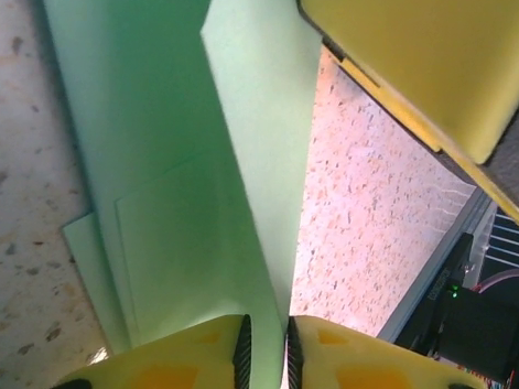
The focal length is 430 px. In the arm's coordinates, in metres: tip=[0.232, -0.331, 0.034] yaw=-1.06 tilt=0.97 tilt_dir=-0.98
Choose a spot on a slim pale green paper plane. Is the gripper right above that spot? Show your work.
Slim pale green paper plane: pixel (161, 61)
Where the gripper would land: (206, 304)
Gap right in the image ≈ -0.010 m
Gap up in the image ≈ 0.058 m
Image right, in the arm's axes = (cos(yaw), sin(yaw)) = (cos(-1.06), sin(-1.06)) = (0.489, -0.872)
Image up, in the arm's axes = (-sin(yaw), cos(yaw)) = (0.872, 0.489)
Move = gap right × image right + gap up × image up = -0.010 × (0.489, -0.872) + 0.058 × (0.872, 0.489) = (0.046, 0.037) m
New position = tip + move = (0.232, -0.331) + (0.046, 0.037) = (0.278, -0.294) m
Distance to move = √(0.046² + 0.037²) = 0.059 m
Lined up (within 0.02 m)? 0.059 ≥ 0.02, so no
